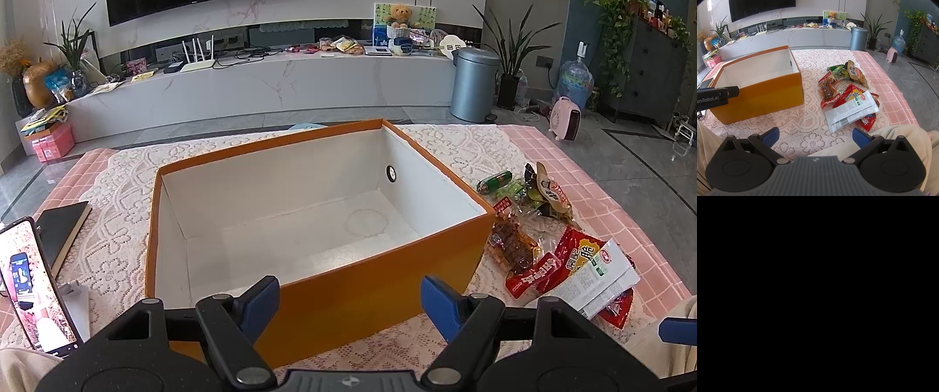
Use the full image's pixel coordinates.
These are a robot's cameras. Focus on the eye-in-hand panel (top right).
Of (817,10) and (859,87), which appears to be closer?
(859,87)

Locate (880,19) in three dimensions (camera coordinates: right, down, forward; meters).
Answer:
(1.207, -1.559, 1.466)

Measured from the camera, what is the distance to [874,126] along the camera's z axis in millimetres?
297

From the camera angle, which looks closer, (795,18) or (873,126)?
(873,126)

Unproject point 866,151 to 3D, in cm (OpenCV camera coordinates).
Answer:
(3.4, 3.4, 6.7)

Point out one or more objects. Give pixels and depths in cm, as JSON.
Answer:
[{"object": "white packet", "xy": [851, 111], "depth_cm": 27.8}, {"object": "snack packets", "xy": [847, 96], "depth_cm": 31.3}]

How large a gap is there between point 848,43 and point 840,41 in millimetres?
137

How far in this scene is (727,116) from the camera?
265 millimetres

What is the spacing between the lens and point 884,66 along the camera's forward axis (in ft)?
4.426

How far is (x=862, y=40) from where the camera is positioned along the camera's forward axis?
1411 mm

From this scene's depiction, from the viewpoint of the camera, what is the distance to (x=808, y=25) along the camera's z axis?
155.6cm

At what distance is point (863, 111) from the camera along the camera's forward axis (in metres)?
0.264

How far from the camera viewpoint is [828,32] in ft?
4.956

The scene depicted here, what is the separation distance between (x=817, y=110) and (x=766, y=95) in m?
0.153

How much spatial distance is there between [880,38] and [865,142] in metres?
2.504

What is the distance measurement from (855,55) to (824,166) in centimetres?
67.5

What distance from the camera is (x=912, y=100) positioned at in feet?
3.018

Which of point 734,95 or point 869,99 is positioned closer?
point 734,95
